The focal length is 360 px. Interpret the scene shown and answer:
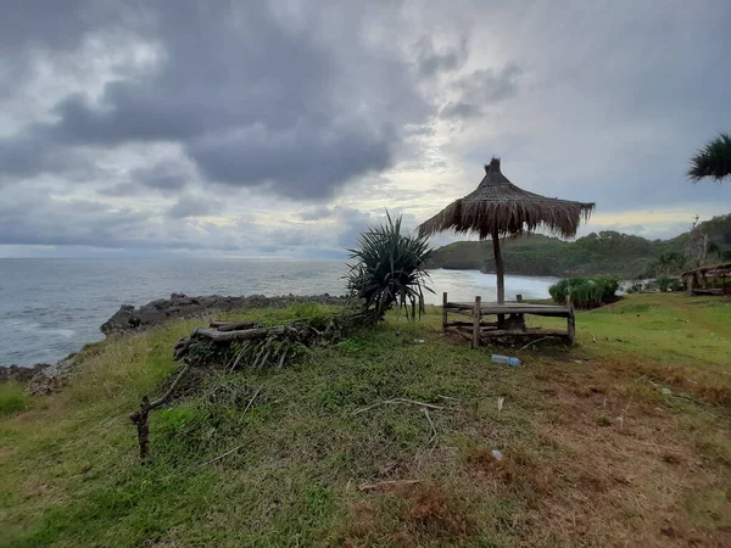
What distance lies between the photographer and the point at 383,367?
4414mm

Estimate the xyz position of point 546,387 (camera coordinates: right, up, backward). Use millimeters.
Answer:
(2035, -1281, -4047)

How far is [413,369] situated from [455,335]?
94.2 inches

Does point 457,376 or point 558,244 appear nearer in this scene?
point 457,376

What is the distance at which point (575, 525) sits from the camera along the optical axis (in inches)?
77.5

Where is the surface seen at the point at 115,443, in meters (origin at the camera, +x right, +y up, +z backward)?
(-2.23, -1.51, -3.20)

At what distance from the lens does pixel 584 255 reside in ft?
121

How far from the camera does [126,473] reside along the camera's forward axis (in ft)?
8.72

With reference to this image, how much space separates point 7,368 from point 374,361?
9.49 metres

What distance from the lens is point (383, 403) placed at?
3.45 metres

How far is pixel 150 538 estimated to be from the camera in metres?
2.03

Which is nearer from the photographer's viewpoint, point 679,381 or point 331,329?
point 679,381

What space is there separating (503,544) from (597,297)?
14.8 meters

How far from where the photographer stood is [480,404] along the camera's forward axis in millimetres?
3482

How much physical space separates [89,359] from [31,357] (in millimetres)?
6199

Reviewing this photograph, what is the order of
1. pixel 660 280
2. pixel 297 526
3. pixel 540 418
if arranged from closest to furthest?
pixel 297 526 < pixel 540 418 < pixel 660 280

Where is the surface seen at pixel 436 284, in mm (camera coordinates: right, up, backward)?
(4286, -623, -21641)

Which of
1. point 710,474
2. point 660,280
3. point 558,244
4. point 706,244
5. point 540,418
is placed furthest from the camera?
point 558,244

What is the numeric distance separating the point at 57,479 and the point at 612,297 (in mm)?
16950

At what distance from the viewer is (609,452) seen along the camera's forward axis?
108 inches

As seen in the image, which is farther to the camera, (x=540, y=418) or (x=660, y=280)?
(x=660, y=280)

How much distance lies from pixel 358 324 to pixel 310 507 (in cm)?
432

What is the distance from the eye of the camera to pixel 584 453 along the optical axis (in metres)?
2.70
